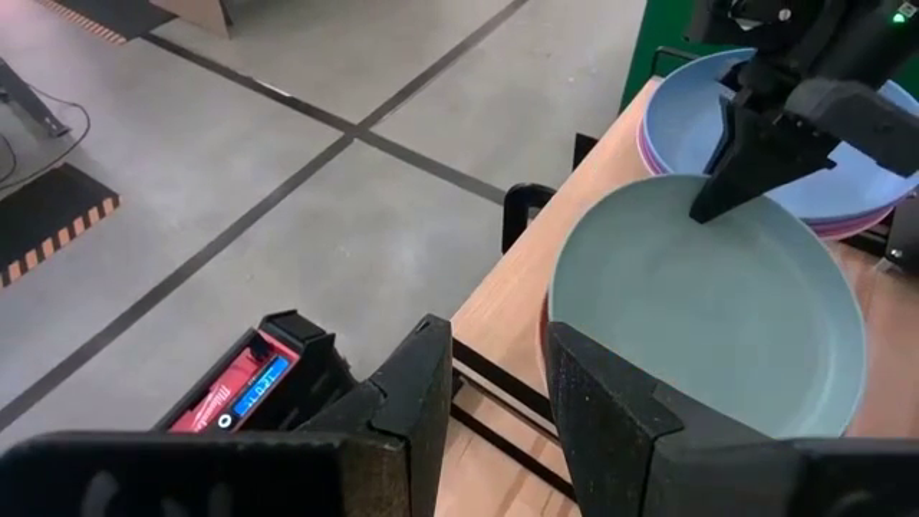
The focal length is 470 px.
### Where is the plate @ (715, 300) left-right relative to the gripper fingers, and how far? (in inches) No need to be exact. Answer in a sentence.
To line the gripper up with the plate @ (715, 300), it needs to move 6 in to the right.

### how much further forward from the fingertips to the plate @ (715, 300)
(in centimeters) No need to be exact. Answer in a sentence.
Projected onto the approach axis, the distance from the fingertips to the plate @ (715, 300) comes to 19 cm.

